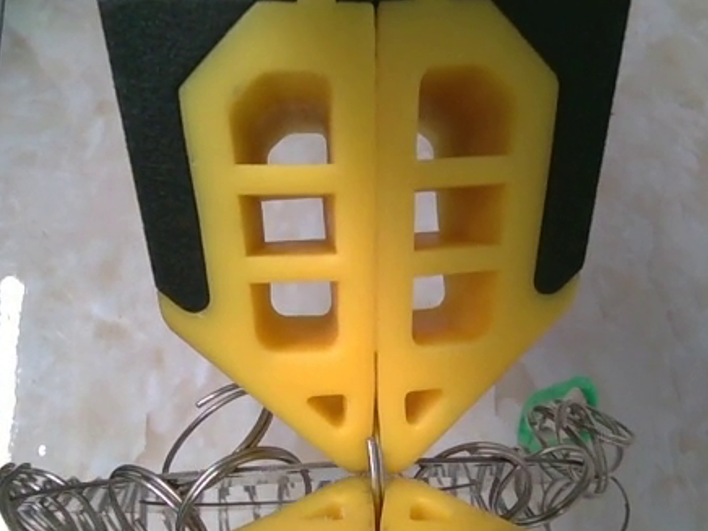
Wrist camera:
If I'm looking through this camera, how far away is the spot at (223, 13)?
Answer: ~6.5 cm.
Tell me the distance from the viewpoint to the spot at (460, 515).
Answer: ~7.8 cm.
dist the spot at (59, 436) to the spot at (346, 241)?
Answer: ~28.2 cm.
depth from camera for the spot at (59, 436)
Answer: ~30.7 cm.
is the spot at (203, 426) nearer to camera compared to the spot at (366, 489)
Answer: Nope.
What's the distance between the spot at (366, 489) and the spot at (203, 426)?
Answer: ~25.0 cm.
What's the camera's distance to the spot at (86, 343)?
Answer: ~32.6 cm.
